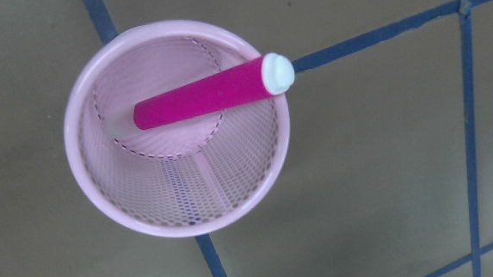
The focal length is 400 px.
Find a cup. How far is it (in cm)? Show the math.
Position in the image: (101, 196)
Opposite edges: (177, 21), (177, 236)
Size in pixels = 236 - 21 = 215 px
True size ≈ 8.9 cm
Distance = focal length · true size / size in pixels = 400 · 8.9 / 215 = 16.6 cm
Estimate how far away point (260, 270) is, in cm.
32.4
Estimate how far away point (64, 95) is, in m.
0.23
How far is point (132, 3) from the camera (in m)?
0.22
